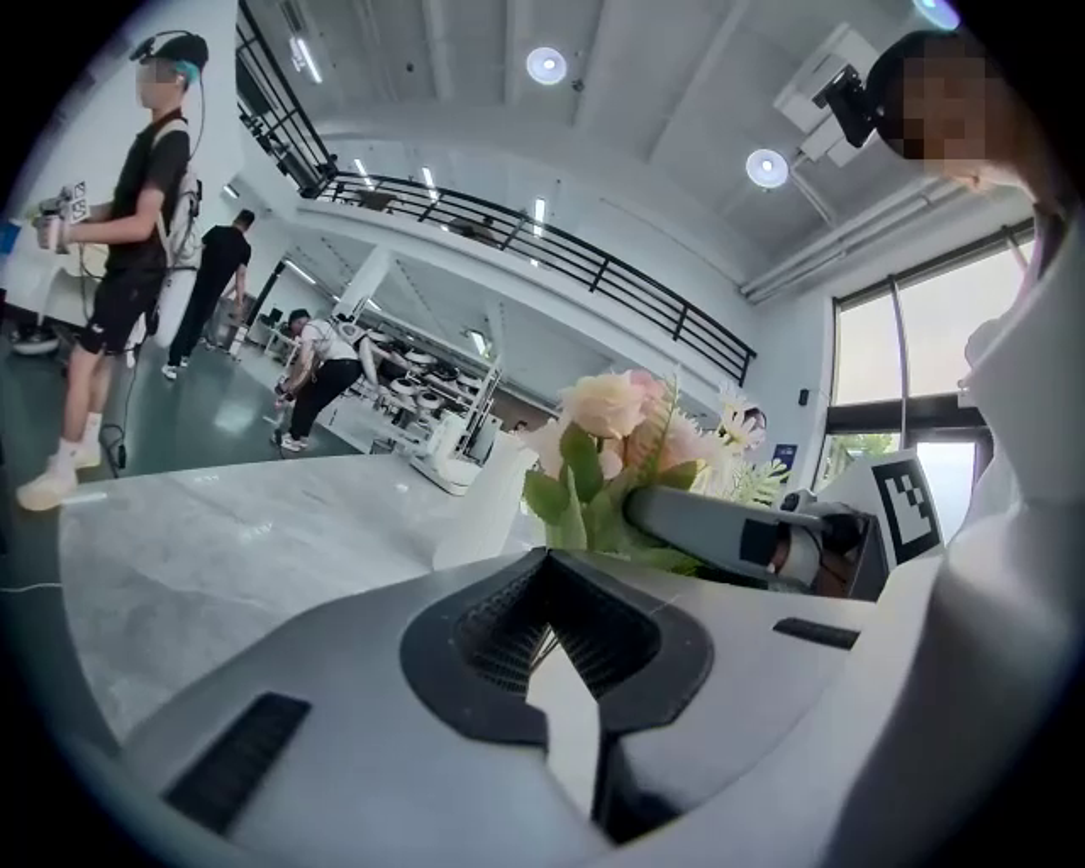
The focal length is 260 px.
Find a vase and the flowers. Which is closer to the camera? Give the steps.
Vase: at (484, 509), depth ≈ 35.2 cm
Flowers: at (611, 424), depth ≈ 13.2 cm
Compare the depths: 13.2 < 35.2
Closer to the camera: flowers
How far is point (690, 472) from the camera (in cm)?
14.4
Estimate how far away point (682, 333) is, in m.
3.26
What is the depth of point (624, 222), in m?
3.33
